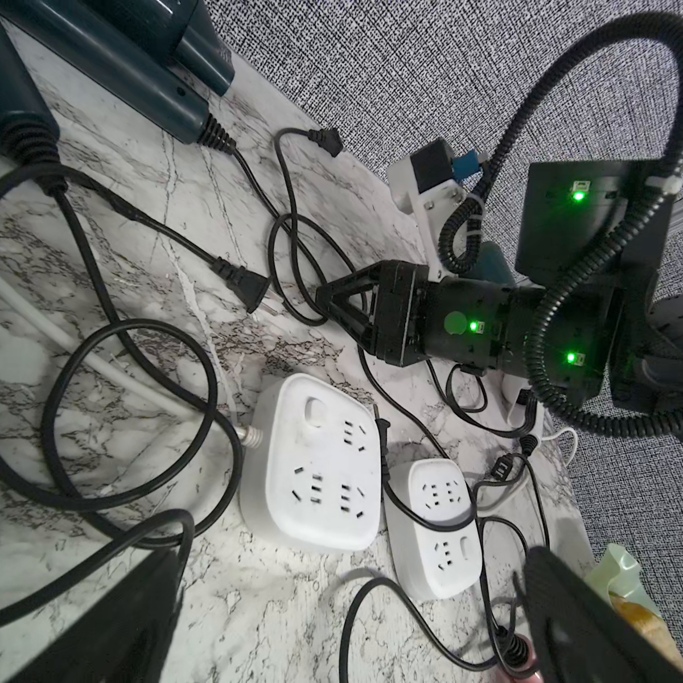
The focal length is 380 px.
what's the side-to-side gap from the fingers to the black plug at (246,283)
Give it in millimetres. left: 66 millimetres
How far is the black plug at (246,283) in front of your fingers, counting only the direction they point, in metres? 0.191 metres
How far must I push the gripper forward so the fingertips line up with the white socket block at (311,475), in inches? 4.2 inches
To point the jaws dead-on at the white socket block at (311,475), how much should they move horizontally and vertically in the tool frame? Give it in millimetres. left: 19 millimetres, down: 77 millimetres
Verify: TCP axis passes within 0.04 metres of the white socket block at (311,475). no
